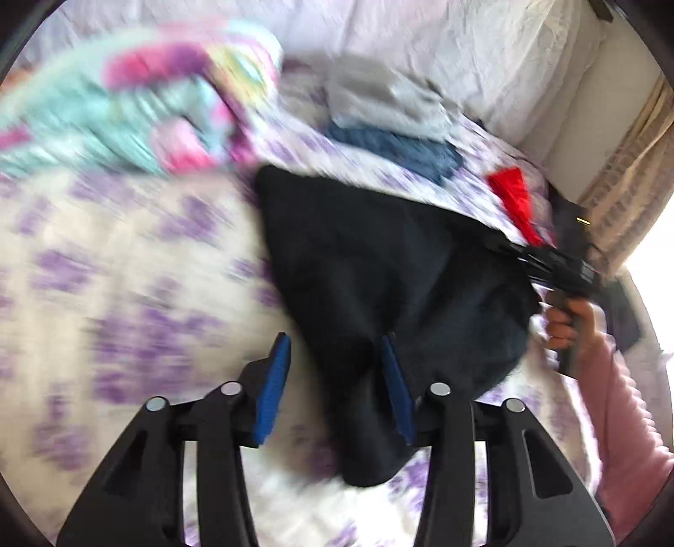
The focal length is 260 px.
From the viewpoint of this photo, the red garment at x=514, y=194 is 53.8 centimeters away.
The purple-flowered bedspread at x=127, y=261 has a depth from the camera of 11.9 centimeters.
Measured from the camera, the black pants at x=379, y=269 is 17.3 centimeters away.
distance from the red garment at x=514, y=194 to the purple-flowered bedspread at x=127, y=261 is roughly 76.0 centimeters
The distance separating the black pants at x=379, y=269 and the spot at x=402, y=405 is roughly 10.7 centimeters.
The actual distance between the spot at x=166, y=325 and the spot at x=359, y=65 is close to 50.6 centimeters.
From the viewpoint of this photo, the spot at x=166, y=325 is 10.9 centimeters away.
